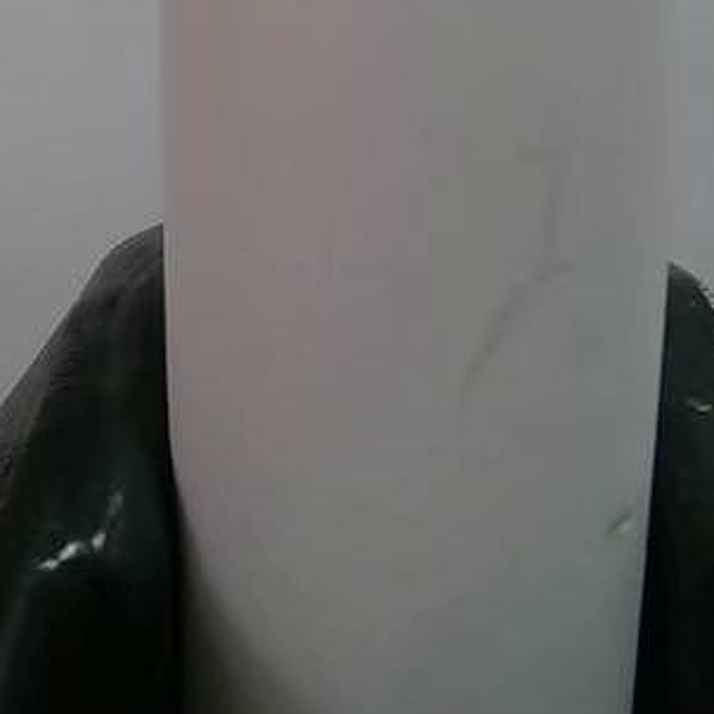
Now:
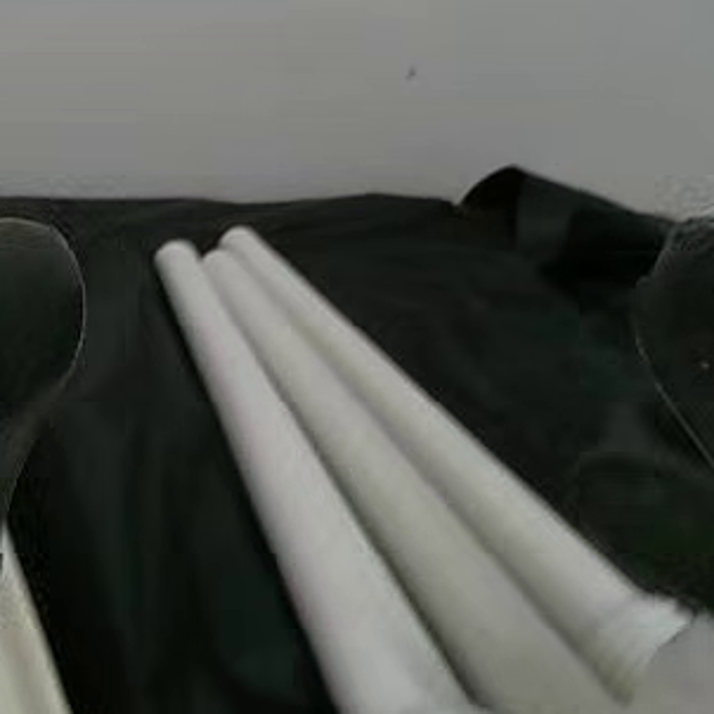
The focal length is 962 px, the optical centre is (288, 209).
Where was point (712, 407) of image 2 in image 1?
on the gripper
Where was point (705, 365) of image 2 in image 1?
on the gripper
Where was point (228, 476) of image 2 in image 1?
out of view
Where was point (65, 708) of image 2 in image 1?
out of view
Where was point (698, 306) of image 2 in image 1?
on the gripper
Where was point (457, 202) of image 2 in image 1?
hidden
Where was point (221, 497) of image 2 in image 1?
out of view
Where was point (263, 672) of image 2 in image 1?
out of view
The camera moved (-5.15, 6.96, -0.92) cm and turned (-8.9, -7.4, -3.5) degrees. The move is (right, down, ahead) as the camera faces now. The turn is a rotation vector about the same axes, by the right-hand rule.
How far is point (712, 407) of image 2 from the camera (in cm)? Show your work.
In image 1: it moves with the camera, so can't triangulate
Depth by eye: about 9.0 cm
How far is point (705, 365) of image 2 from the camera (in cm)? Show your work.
In image 1: it moves with the camera, so can't triangulate
Depth by eye: about 9.0 cm
